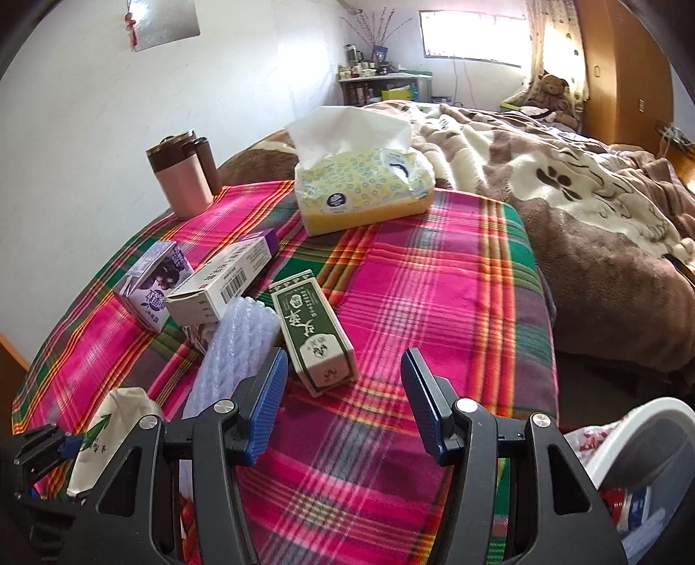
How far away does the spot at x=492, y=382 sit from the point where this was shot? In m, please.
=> 0.130 m.
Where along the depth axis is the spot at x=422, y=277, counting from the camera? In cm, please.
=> 19.9 cm.
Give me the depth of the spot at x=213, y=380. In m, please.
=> 0.113 m.
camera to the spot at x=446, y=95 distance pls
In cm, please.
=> 183.1 cm.
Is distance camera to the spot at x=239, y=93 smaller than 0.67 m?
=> No.
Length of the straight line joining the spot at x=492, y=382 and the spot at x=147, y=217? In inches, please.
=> 54.9 in.
